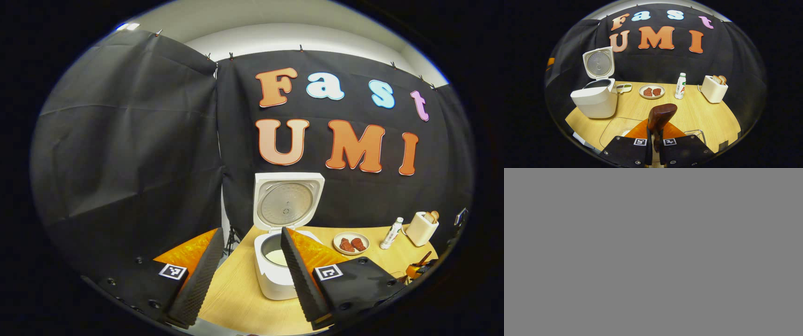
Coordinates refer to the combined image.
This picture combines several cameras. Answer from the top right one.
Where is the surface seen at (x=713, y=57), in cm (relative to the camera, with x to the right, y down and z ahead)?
(65.6, -35.4, 57.1)

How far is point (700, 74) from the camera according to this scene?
70.8 cm

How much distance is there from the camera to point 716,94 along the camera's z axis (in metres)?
0.353

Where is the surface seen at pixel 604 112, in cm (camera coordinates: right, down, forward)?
(-23.4, 14.4, 27.2)

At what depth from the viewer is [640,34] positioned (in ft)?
1.973

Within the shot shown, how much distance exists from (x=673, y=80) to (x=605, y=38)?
1.097 meters

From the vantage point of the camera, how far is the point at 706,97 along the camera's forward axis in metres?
0.455

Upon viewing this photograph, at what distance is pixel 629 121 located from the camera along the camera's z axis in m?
0.312

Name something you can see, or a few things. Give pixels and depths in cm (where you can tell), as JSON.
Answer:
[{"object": "wooden table", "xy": [695, 112], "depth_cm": 35.6}, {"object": "cooker", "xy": [597, 100], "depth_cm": 23.5}, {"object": "dark wooden spoon", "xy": [662, 115], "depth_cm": 7.9}, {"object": "clear container", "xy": [616, 129]}, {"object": "white bottle", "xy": [680, 85], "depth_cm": 45.1}, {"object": "small seasoning tray", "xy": [624, 87], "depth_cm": 65.7}]

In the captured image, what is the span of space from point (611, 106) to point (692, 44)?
2.865 ft

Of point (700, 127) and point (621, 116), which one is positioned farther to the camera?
point (621, 116)

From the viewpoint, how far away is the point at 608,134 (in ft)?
0.711

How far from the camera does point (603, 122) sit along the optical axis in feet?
0.896

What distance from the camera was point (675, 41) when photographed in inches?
23.15

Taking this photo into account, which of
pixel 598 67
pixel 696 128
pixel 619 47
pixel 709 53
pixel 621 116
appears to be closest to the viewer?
pixel 696 128

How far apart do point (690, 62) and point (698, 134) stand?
71.0 cm

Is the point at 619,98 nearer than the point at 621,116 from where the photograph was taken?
No

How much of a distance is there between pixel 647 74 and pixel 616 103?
0.519m
